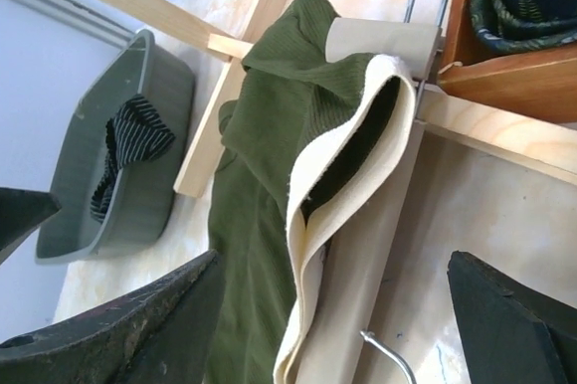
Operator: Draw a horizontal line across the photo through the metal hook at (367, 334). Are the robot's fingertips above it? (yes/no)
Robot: Yes.
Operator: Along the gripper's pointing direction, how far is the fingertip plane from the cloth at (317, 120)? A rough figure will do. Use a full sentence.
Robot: Depth-wise, along the approach, the cloth at (317, 120) lies in front of the fingers by 6 centimeters.
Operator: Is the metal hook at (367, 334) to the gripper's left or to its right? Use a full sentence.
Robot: With respect to the fingers, the metal hook at (367, 334) is located on the right.
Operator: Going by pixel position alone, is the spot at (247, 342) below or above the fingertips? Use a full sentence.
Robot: The spot at (247, 342) appears below the fingertips in the photo.
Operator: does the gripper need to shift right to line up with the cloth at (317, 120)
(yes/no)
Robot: no
